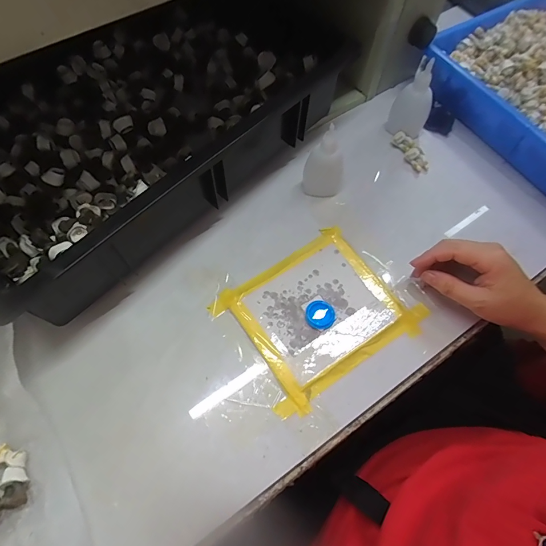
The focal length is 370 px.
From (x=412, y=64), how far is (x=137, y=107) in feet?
1.229

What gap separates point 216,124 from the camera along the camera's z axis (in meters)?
0.454

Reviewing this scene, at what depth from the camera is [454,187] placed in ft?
1.511

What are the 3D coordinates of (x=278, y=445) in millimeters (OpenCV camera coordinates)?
(5, 157, 334)

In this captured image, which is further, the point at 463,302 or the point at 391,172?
the point at 391,172

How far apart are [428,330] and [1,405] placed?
0.402 metres

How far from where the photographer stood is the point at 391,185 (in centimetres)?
45.9

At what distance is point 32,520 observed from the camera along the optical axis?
281 mm

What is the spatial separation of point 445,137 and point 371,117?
0.102 m

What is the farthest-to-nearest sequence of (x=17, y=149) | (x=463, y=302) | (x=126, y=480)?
1. (x=17, y=149)
2. (x=463, y=302)
3. (x=126, y=480)

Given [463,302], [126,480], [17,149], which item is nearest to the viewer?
[126,480]

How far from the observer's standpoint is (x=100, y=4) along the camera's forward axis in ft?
0.778

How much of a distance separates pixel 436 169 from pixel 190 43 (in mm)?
385

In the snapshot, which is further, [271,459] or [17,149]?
[17,149]

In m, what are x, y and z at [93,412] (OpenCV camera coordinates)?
(-0.162, 0.126, 0.331)

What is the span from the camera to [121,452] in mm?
325

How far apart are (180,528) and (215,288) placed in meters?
0.217

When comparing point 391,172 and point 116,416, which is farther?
point 391,172

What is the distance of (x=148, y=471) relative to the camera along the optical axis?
1.063 ft

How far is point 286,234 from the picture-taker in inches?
16.95

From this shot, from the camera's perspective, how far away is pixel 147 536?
0.304 meters

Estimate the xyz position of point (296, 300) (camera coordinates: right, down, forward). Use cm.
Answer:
(2.4, 2.9, 38.6)

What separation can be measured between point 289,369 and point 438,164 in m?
0.327
